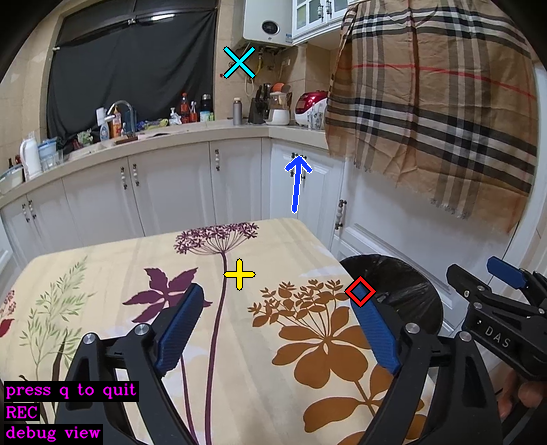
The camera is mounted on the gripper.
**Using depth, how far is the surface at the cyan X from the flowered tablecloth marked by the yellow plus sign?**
1.64 metres

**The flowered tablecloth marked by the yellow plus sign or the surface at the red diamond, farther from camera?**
the flowered tablecloth marked by the yellow plus sign

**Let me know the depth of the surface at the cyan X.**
1.22 metres

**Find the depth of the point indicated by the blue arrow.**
0.87 metres

